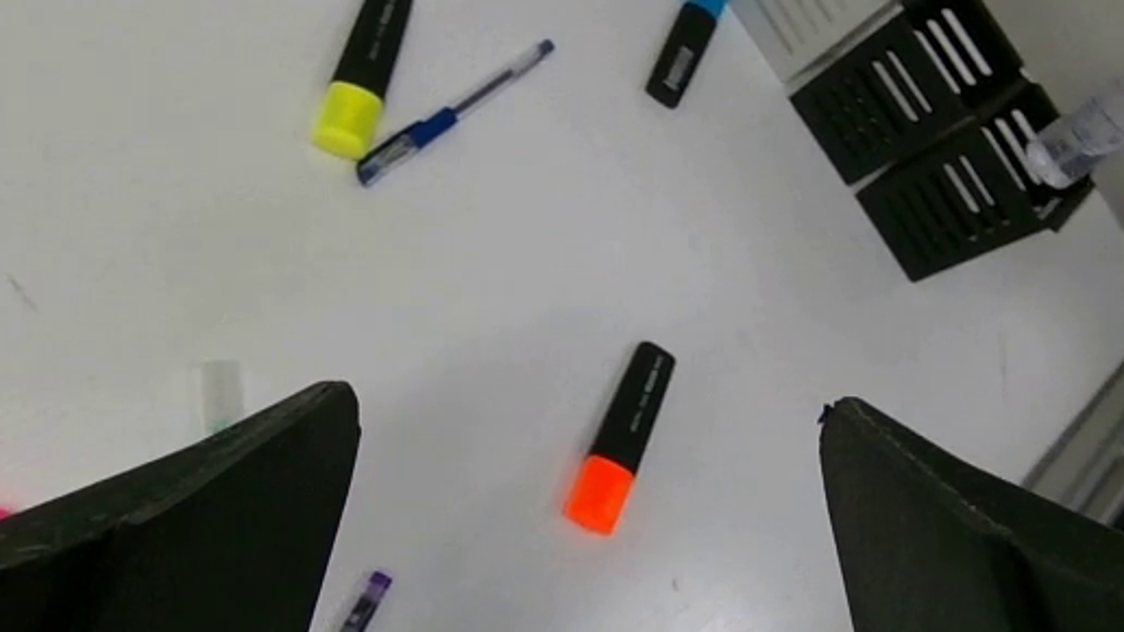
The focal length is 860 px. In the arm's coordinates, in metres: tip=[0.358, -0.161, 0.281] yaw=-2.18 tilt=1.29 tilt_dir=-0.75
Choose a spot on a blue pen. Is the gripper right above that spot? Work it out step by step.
Blue pen: at (417, 136)
Going straight down, the gripper lands at: (331, 550)
Gap right in the picture ≈ 0.014 m
Gap up in the picture ≈ 0.205 m
Picture right, in the arm's axes = (cos(yaw), sin(yaw)) = (cos(-2.18), sin(-2.18)) = (-0.572, -0.820)
Picture up, in the arm's axes = (-sin(yaw), cos(yaw)) = (0.820, -0.572)
Move = gap right * picture right + gap up * picture up = 0.014 * (-0.572, -0.820) + 0.205 * (0.820, -0.572) = (0.160, -0.129) m
New position = tip + move = (0.358, -0.161) + (0.160, -0.129) = (0.518, -0.290) m
Length of the move = sqrt(0.160^2 + (-0.129)^2) = 0.206 m
Lined up (within 0.02 m)? 0.206 >= 0.02, so no
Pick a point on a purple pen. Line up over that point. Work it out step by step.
Purple pen: at (380, 582)
Going straight down, the gripper lands at: (331, 550)
Gap right in the picture ≈ 0.021 m
Gap up in the picture ≈ -0.013 m
Picture right, in the arm's axes = (cos(yaw), sin(yaw)) = (cos(-2.18), sin(-2.18)) = (-0.572, -0.820)
Picture up, in the arm's axes = (-sin(yaw), cos(yaw)) = (0.820, -0.572)
Move = gap right * picture right + gap up * picture up = 0.021 * (-0.572, -0.820) + (-0.013) * (0.820, -0.572) = (-0.023, -0.010) m
New position = tip + move = (0.358, -0.161) + (-0.023, -0.010) = (0.335, -0.171) m
Length of the move = sqrt((-0.023)^2 + (-0.010)^2) = 0.025 m
Lined up already (within 0.02 m)? 0.025 >= 0.02, so no
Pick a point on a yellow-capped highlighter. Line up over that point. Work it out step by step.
Yellow-capped highlighter: at (353, 103)
Going straight down, the gripper lands at: (331, 550)
Gap right in the picture ≈ -0.020 m, after correcting for the viewing angle (in raw pixels, the point is right of the landing spot)
Gap up in the picture ≈ 0.209 m
Picture right, in the arm's axes = (cos(yaw), sin(yaw)) = (cos(-2.18), sin(-2.18)) = (-0.572, -0.820)
Picture up, in the arm's axes = (-sin(yaw), cos(yaw)) = (0.820, -0.572)
Move = gap right * picture right + gap up * picture up = -0.020 * (-0.572, -0.820) + 0.209 * (0.820, -0.572) = (0.183, -0.103) m
New position = tip + move = (0.358, -0.161) + (0.183, -0.103) = (0.541, -0.264) m
Length of the move = sqrt(0.183^2 + (-0.103)^2) = 0.210 m
Lined up already (within 0.02 m)? 0.210 >= 0.02, so no
